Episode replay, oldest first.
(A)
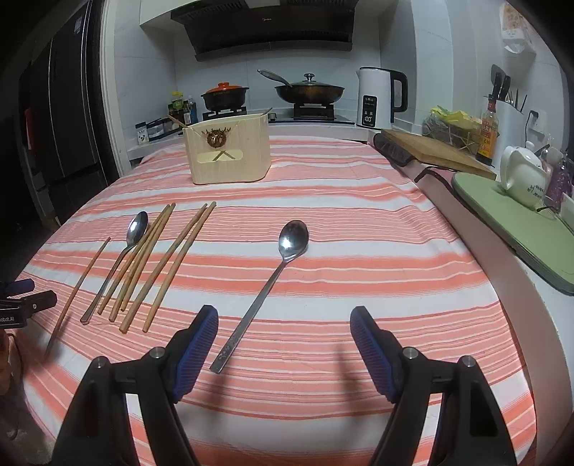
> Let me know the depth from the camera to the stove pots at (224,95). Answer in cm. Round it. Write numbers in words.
Eighty-two centimetres
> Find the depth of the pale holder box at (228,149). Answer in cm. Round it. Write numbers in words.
Thirty-eight centimetres
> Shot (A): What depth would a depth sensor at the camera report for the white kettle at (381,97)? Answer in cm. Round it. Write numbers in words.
Fifty-eight centimetres
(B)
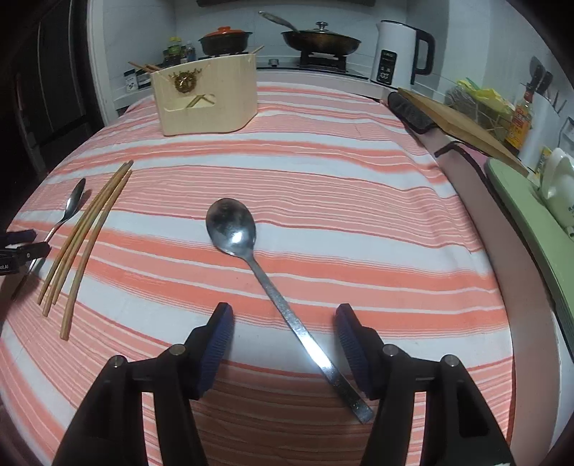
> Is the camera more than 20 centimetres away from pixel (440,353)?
No
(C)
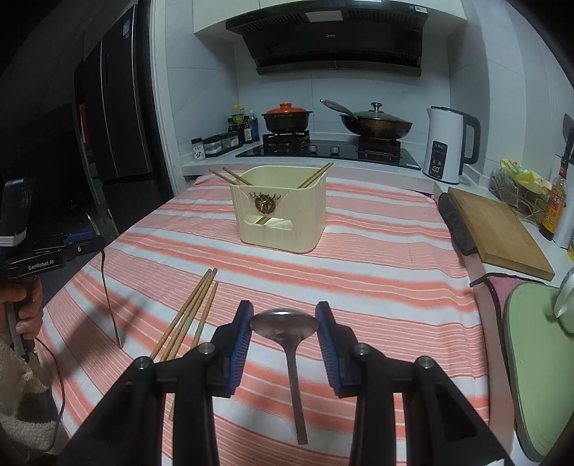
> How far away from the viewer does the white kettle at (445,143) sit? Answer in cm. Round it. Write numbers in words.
Forty-eight centimetres
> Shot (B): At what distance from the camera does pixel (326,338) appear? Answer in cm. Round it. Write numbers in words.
Twelve centimetres
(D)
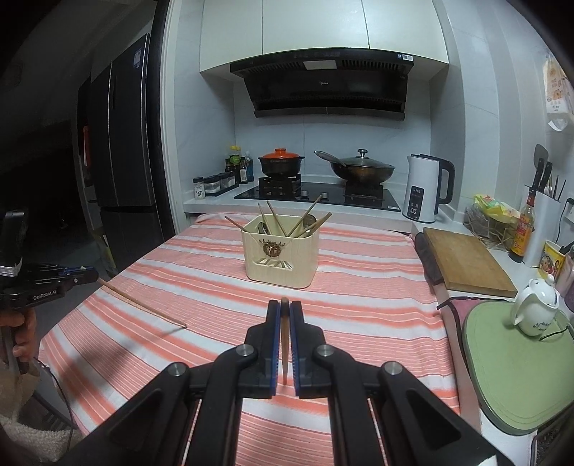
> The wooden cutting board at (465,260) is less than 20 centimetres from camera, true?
No
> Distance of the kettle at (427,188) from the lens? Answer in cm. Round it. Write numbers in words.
Sixty-four centimetres
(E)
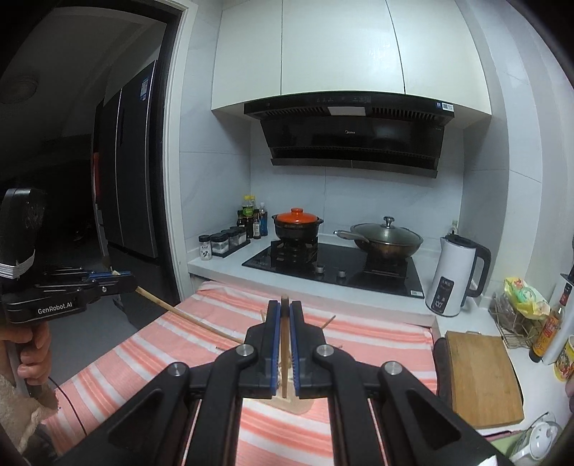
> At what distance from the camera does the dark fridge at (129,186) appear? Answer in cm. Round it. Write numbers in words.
Ninety-five centimetres
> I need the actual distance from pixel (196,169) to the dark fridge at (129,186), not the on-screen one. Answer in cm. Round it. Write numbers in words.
Forty-four centimetres
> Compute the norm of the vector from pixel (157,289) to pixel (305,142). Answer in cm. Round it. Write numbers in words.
One hundred nine centimetres
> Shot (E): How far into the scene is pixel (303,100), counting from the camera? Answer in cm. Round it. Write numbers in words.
Seventy-four centimetres
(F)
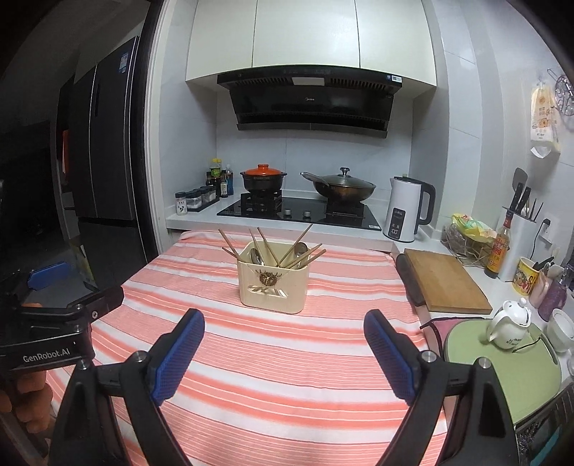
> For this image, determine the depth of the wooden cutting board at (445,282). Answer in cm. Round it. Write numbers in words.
Forty-eight centimetres
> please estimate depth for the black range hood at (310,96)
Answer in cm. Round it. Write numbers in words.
Ninety-six centimetres
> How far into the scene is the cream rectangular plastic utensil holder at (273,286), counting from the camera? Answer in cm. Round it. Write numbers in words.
Forty-nine centimetres
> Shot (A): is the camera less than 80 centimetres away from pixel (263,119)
Yes
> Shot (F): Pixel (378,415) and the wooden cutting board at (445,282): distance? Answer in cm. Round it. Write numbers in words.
Forty-one centimetres
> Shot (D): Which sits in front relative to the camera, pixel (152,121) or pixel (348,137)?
Pixel (152,121)
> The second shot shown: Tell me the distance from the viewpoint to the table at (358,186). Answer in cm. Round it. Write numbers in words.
Twenty-one centimetres
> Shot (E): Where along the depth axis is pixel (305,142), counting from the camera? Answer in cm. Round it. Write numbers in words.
One hundred centimetres
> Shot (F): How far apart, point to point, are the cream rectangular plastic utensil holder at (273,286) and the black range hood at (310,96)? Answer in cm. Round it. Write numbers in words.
One hundred two centimetres
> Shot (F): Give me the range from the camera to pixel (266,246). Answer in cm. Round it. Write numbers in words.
Fifty-nine centimetres
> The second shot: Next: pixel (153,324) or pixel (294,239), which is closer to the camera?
Pixel (153,324)
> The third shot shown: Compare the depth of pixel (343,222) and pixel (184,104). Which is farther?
Pixel (184,104)
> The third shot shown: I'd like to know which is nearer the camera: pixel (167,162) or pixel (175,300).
Pixel (175,300)
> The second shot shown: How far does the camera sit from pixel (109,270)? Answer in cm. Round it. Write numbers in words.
Fourteen centimetres
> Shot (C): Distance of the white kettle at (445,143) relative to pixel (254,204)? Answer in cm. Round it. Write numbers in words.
Sixty centimetres
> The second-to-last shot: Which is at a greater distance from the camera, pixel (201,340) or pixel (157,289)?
Pixel (157,289)
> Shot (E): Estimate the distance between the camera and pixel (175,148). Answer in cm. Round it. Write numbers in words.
Seventy-eight centimetres
